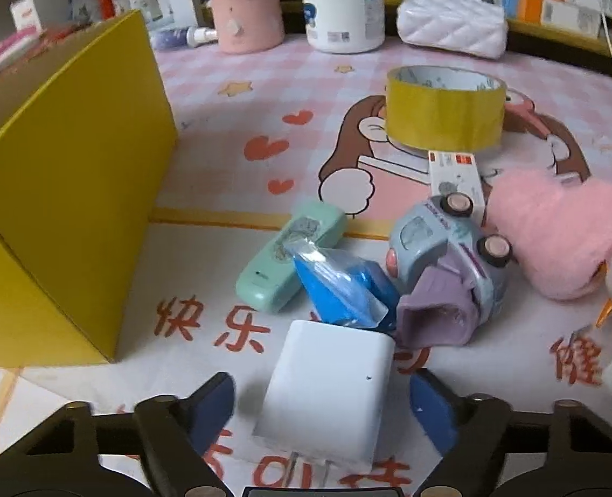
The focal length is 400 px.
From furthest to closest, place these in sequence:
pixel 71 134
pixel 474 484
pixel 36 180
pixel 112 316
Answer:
pixel 112 316 > pixel 71 134 > pixel 36 180 > pixel 474 484

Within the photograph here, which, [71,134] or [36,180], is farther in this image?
[71,134]

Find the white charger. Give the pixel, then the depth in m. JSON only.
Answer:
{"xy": [326, 390], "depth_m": 0.138}

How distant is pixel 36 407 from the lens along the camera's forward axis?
168mm

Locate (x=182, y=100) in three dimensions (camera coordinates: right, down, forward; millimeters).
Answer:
(-127, -153, 381)

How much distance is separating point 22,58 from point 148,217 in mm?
564

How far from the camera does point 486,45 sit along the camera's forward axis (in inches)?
14.72

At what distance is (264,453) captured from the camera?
147mm

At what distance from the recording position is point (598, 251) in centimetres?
14.4

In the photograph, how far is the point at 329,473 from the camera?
13.9 centimetres

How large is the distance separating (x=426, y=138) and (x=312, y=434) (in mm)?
197

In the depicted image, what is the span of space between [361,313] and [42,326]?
5.70 inches

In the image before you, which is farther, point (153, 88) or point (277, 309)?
point (153, 88)

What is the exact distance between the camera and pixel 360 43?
408 mm

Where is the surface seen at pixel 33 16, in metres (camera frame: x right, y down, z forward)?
(-0.603, -0.525, 0.622)

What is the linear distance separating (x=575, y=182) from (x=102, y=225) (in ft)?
1.00

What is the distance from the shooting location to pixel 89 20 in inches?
27.54

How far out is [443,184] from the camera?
224 millimetres
